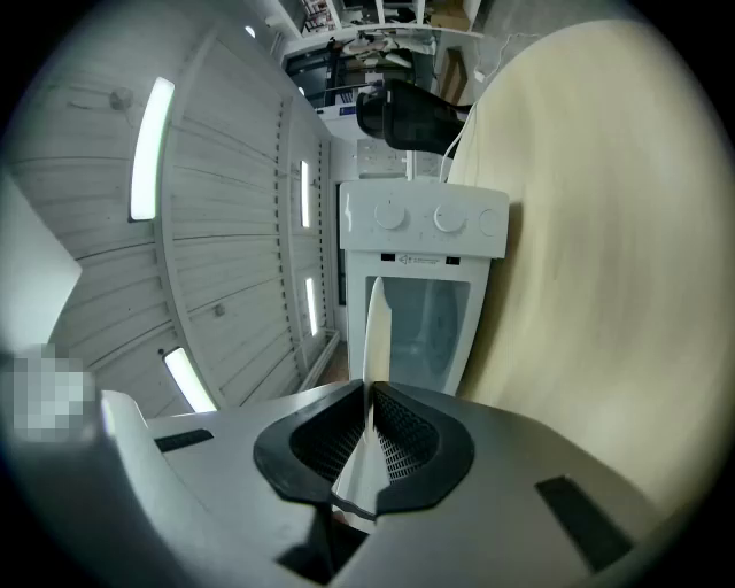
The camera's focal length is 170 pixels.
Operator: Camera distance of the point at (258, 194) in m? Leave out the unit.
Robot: 1.917
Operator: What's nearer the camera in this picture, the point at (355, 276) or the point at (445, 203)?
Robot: point at (445, 203)
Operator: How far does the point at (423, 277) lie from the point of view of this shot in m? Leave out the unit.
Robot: 0.266
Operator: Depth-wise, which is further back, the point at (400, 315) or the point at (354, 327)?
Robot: point at (400, 315)
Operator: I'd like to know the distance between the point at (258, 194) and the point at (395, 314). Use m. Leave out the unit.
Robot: 2.499
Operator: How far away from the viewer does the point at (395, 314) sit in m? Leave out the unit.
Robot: 0.530
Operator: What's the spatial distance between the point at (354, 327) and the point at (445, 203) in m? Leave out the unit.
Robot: 0.240
